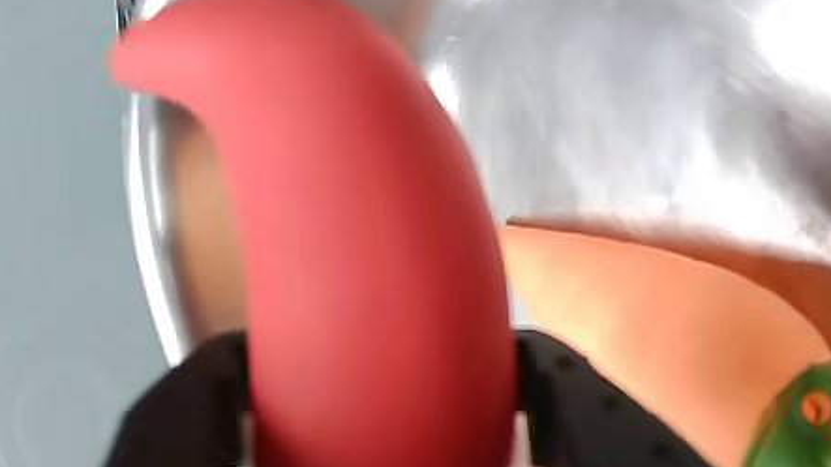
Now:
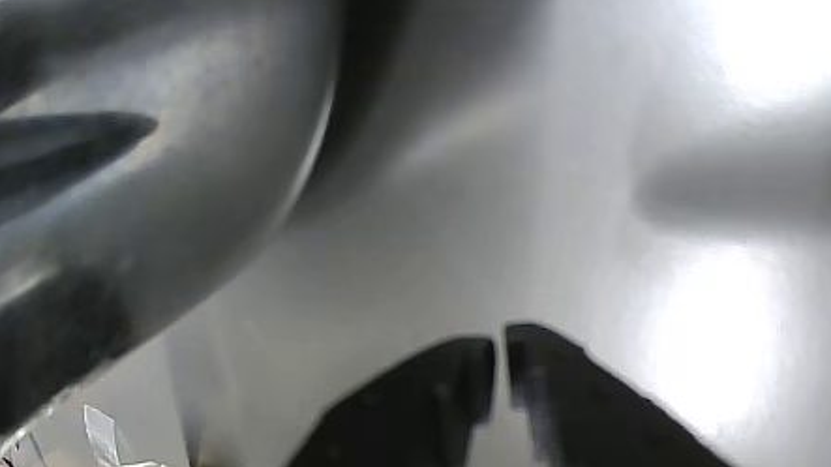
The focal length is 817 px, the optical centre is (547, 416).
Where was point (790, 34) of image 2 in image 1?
out of view
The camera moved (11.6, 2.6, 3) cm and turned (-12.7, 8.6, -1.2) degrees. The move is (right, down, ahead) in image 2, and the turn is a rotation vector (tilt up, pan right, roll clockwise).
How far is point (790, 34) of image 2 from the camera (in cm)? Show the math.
Match in image 1: out of view, so can't triangulate
Estimated depth ≈ 10.5 cm
